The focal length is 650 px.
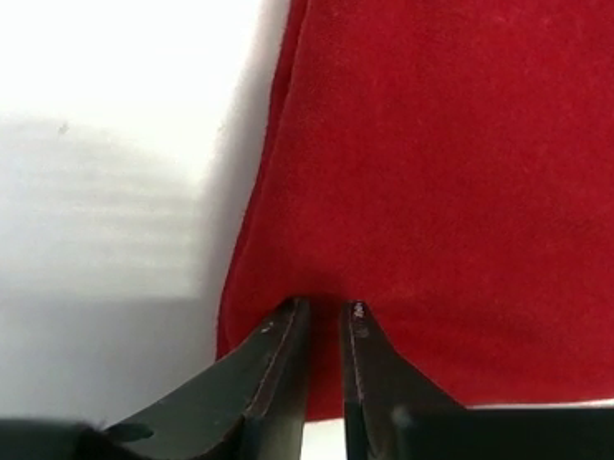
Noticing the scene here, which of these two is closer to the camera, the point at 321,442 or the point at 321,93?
the point at 321,93

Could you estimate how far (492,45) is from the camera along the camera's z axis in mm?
154

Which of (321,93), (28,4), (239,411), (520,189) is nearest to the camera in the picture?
(239,411)

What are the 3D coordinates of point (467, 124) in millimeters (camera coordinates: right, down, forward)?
(39, -26, 156)

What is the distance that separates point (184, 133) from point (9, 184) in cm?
3.3

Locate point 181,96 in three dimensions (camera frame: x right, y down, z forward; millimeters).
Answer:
(-25, -26, 128)

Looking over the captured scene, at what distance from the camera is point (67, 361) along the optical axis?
0.129m

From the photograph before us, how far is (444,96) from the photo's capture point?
5.99 inches

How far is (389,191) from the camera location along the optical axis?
0.151 meters

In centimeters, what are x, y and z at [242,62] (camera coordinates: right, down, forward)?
(-1.3, -3.4, 13.3)

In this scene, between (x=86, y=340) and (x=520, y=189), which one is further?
(x=520, y=189)

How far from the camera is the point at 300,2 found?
136 mm

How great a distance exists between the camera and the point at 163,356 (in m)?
0.139

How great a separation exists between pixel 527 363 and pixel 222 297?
3.79 inches

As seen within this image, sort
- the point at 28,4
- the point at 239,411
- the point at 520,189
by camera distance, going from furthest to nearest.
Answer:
1. the point at 520,189
2. the point at 28,4
3. the point at 239,411

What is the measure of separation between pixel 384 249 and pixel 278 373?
5.8cm

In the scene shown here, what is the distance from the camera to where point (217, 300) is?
0.143 m

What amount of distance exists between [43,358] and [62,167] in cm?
3.7

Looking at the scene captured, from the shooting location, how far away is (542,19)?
158 mm

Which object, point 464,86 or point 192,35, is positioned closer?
point 192,35

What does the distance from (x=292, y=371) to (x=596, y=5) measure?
12.2 cm

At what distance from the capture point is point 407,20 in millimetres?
144

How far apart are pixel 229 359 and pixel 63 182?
0.047 metres
